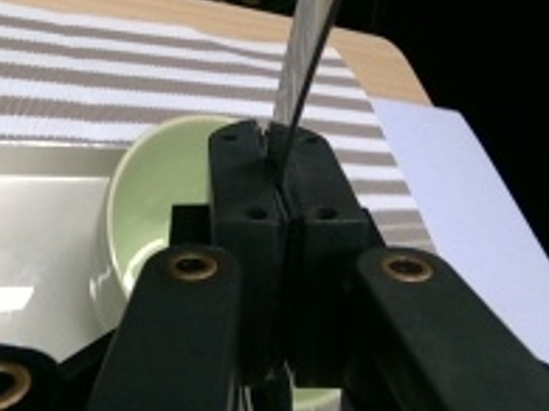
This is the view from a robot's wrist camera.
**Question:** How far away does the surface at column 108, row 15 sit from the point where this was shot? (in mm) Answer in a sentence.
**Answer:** From the viewpoint of this photo, the surface at column 108, row 15 is 377 mm away.

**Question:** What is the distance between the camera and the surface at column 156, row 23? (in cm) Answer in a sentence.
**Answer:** The surface at column 156, row 23 lies at roughly 38.6 cm from the camera.

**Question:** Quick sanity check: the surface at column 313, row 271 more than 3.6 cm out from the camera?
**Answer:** yep

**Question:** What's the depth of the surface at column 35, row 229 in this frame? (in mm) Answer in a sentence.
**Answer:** Looking through the camera, the surface at column 35, row 229 is about 255 mm away.

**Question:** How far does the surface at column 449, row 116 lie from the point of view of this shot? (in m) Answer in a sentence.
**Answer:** The camera sees the surface at column 449, row 116 at a depth of 0.537 m.

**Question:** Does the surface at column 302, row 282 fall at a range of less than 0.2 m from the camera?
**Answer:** yep

